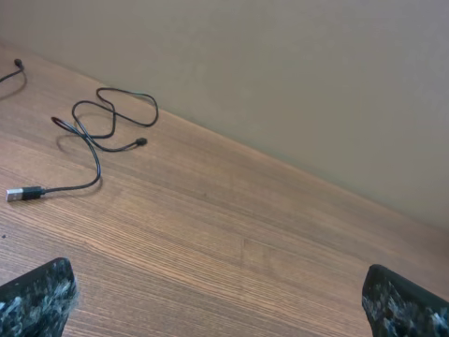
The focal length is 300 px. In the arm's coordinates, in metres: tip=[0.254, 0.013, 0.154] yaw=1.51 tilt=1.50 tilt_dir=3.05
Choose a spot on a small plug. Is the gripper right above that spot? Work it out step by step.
Small plug: at (26, 193)
Spot straight below the gripper: below the image
Gap right in the image ≈ -0.142 m
Gap up in the image ≈ 0.179 m
Image right, in the arm's axes = (cos(yaw), sin(yaw)) = (cos(1.51), sin(1.51)) = (0.061, 0.998)
Image up, in the arm's axes = (-sin(yaw), cos(yaw)) = (-0.998, 0.061)
Move = gap right × image right + gap up × image up = -0.142 × (0.061, 0.998) + 0.179 × (-0.998, 0.061) = (-0.187, -0.131) m
New position = tip + move = (0.254, 0.013) + (-0.187, -0.131) = (0.067, -0.118) m
Length of the move = √((-0.187)² + (-0.131)²) = 0.228 m
Lined up (within 0.02 m)? 0.228 ≥ 0.02, so no
